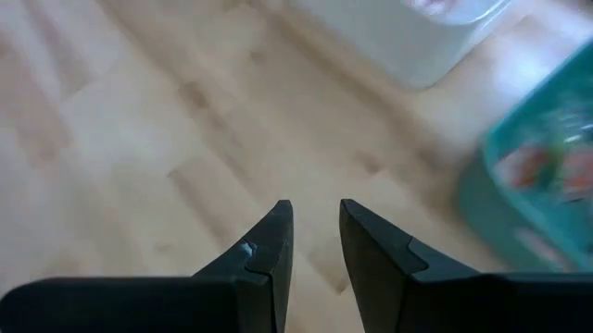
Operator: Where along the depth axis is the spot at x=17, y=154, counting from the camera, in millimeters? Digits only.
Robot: 257
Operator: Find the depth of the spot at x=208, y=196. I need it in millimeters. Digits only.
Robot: 234
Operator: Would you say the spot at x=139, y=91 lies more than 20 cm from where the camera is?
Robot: yep
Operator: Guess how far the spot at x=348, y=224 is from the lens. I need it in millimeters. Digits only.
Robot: 95
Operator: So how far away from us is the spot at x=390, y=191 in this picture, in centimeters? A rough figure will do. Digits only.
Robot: 23
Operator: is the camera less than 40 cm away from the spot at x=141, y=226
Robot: yep
